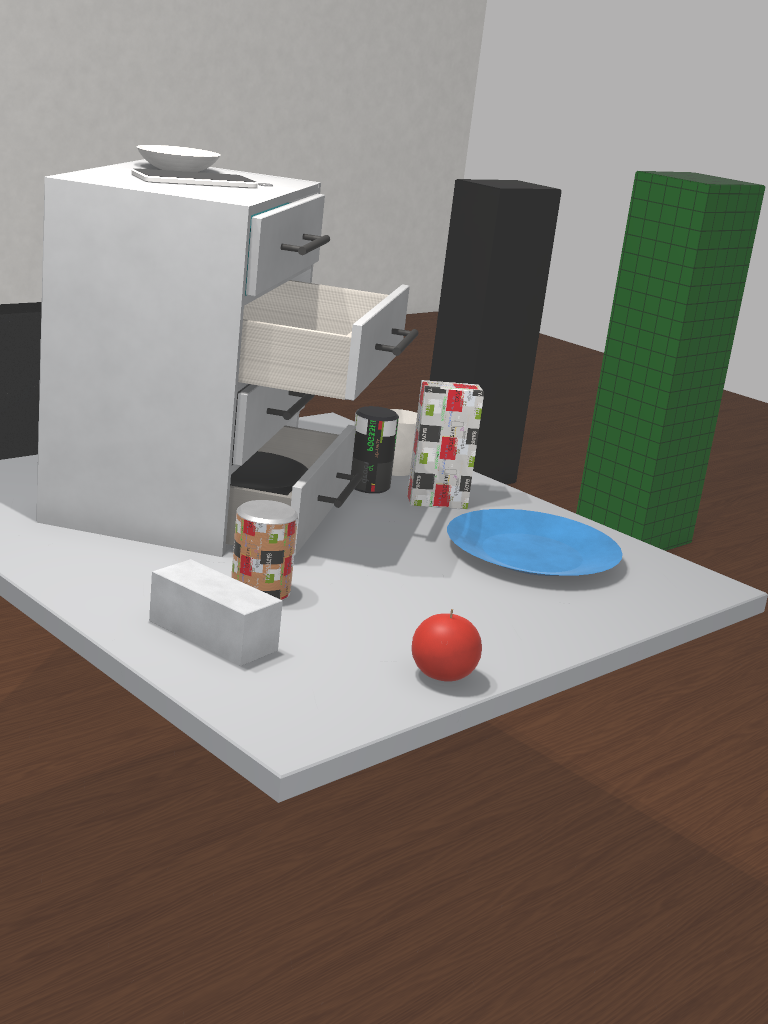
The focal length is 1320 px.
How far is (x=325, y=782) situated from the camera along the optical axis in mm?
1280

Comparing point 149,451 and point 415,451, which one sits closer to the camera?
point 149,451

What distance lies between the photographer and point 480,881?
2358 millimetres

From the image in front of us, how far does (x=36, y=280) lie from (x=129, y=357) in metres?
3.984

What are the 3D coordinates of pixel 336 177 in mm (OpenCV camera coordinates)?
(-231, -1627, 6396)

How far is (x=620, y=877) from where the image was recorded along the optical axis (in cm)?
241.9

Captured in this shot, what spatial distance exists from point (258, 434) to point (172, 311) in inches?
8.27

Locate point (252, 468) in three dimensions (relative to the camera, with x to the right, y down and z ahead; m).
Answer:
(-0.196, -0.065, 1.961)

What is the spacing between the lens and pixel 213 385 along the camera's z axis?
1639 millimetres

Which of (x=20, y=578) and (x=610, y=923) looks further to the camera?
(x=610, y=923)

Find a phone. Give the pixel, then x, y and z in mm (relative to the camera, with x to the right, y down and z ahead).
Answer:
(193,178), at (-245, -428, 1688)

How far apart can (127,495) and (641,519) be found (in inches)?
97.67

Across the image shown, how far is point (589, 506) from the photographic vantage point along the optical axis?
13.347 ft

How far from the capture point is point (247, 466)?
196.1 cm

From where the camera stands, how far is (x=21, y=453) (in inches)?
124.39

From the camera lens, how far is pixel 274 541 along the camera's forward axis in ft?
5.114

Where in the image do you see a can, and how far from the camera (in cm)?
(374, 448), 198.5 cm

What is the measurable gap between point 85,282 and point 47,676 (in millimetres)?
1457
